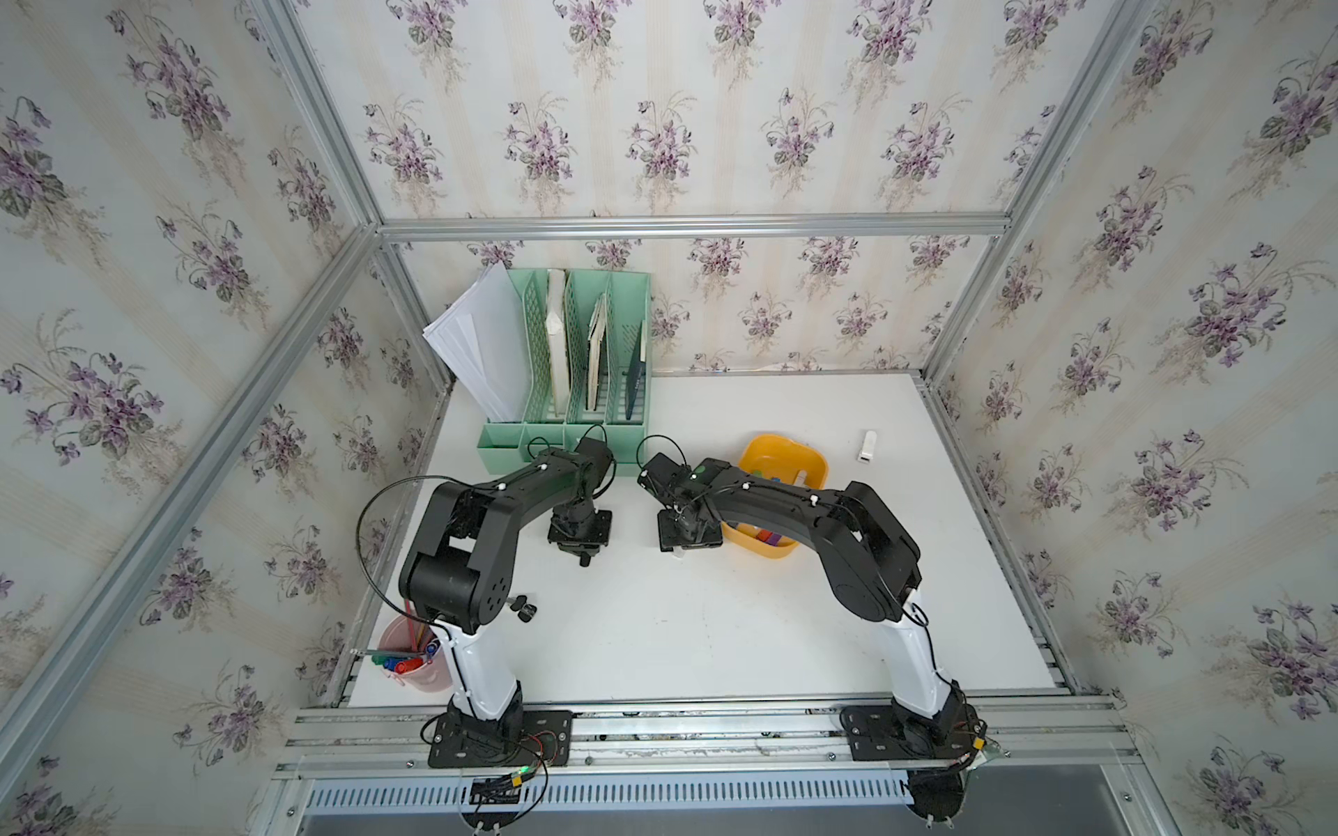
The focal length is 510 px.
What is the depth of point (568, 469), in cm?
68.4
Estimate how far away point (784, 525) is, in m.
0.60
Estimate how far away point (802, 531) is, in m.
0.57
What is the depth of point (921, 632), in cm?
59.4
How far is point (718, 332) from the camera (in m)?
1.19
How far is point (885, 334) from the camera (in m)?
1.21
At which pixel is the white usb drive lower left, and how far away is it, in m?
(577, 612), 0.898 m
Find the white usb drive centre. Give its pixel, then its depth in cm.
(664, 565), 92.4 cm
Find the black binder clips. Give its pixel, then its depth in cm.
(527, 614), 85.7 cm
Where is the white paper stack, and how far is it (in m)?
(485, 338), 0.965 m
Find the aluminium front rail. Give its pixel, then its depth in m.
(647, 742), 0.752 m
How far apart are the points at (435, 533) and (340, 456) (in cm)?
51.8
